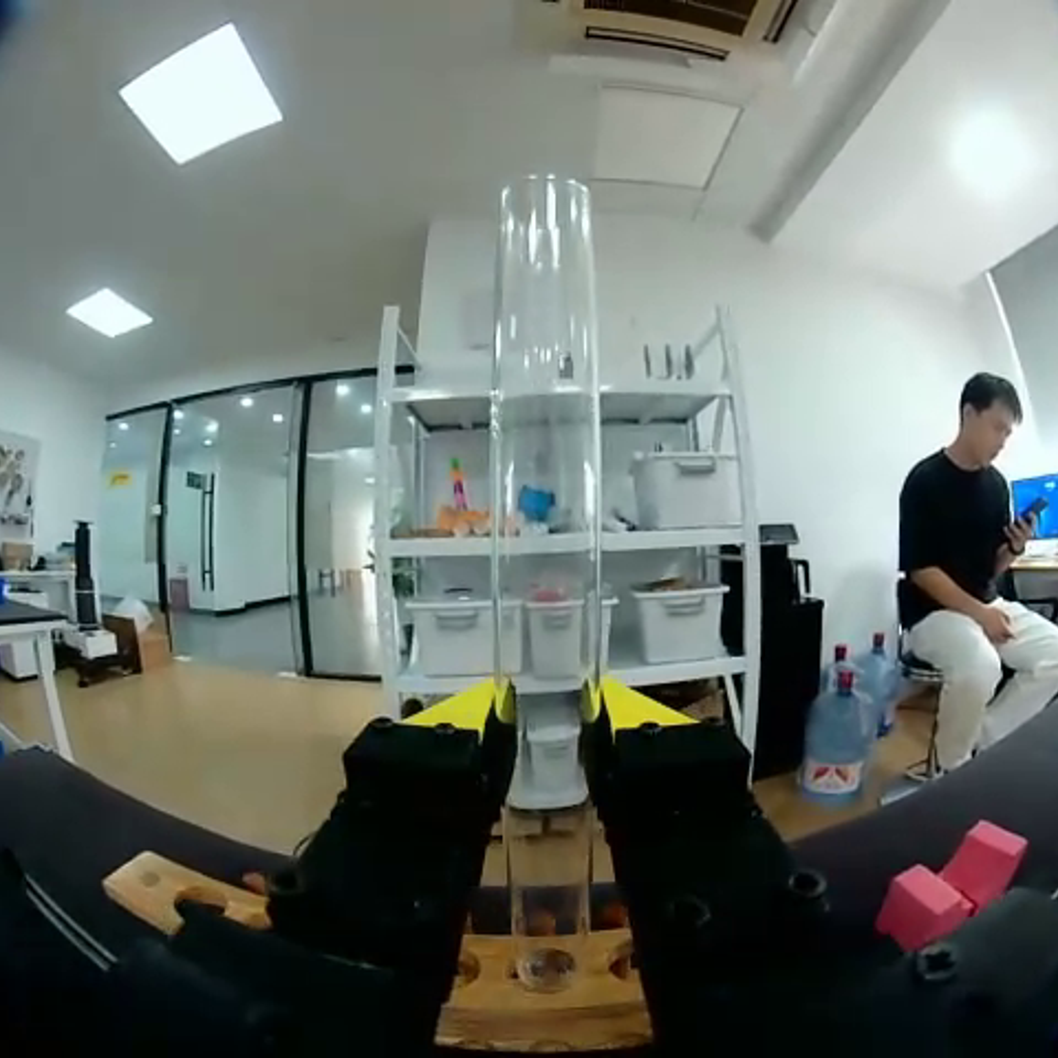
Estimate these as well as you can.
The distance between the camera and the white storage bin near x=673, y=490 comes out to 1382 mm.
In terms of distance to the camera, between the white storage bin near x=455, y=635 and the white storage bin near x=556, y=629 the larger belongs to the white storage bin near x=455, y=635.
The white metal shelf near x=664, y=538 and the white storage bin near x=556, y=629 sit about 1289 mm from each other.
